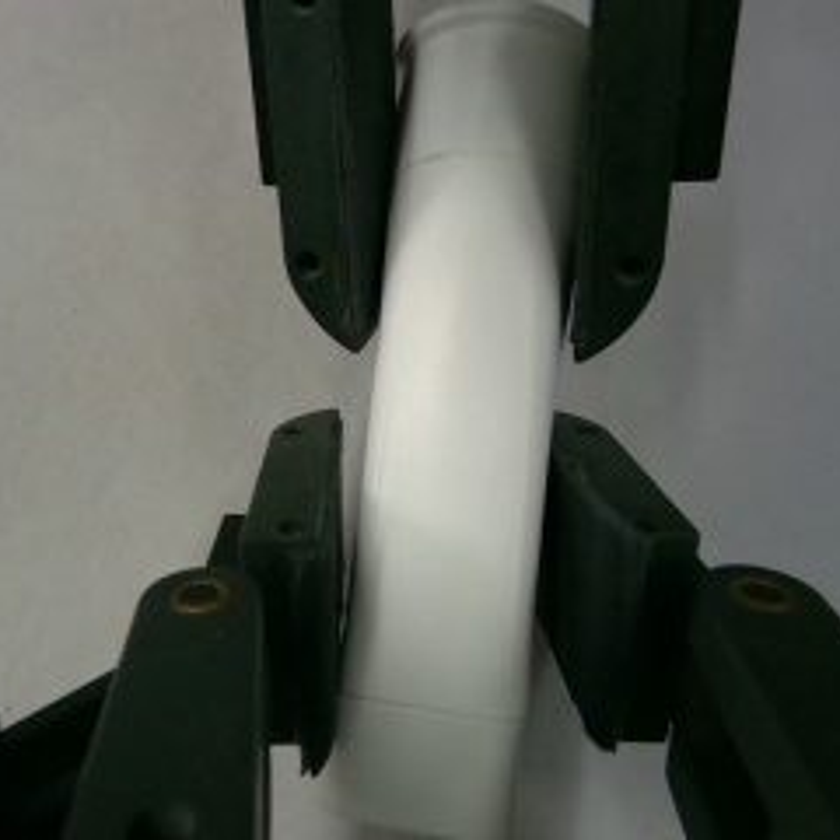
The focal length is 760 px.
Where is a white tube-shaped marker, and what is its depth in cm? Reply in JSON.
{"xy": [435, 677], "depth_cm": 7.1}
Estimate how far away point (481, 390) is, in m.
0.075
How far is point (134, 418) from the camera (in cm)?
12.9
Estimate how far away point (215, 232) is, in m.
0.141
